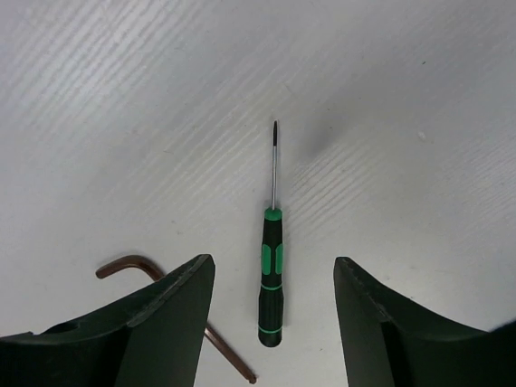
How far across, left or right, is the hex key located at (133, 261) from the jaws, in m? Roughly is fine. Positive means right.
-0.09

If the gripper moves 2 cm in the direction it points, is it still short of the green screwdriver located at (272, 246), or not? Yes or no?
yes

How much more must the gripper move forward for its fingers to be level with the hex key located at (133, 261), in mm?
36

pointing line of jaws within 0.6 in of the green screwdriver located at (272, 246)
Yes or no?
no

